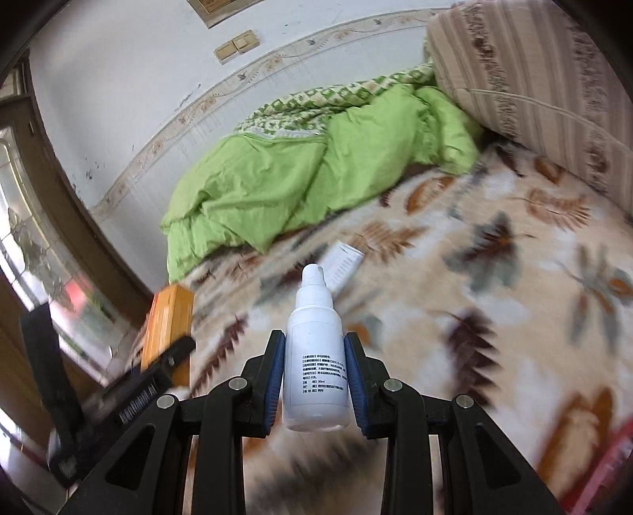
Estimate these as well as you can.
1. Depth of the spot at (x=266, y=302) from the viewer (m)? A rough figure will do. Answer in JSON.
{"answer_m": 0.45}
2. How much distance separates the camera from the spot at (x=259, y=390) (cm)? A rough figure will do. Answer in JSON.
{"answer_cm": 7}
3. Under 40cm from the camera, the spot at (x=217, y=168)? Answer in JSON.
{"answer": false}
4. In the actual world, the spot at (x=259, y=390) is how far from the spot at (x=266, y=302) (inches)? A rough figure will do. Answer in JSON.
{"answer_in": 15}
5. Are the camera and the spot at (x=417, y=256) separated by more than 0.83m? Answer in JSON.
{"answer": false}
